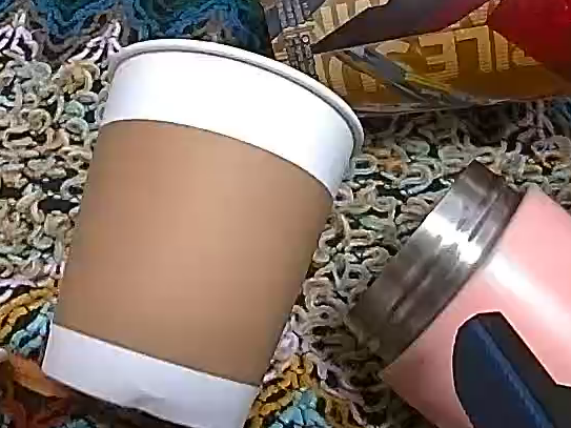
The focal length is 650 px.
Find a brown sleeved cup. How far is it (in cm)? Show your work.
Position in the image: (225, 153)
Endpoints: (138, 408), (252, 54)
Size in pixels = √((252 − 138)² + (408 − 54)²) = 372 px
Actual size ≈ 8.2 cm
Depth = focal length × actual size / size in pixels = 650 × 8.2 / 372 = 14.3 cm
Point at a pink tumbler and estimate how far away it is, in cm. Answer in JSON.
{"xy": [493, 247], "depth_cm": 13.0}
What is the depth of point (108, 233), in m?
0.145
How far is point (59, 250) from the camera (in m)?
0.203
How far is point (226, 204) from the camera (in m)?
0.141
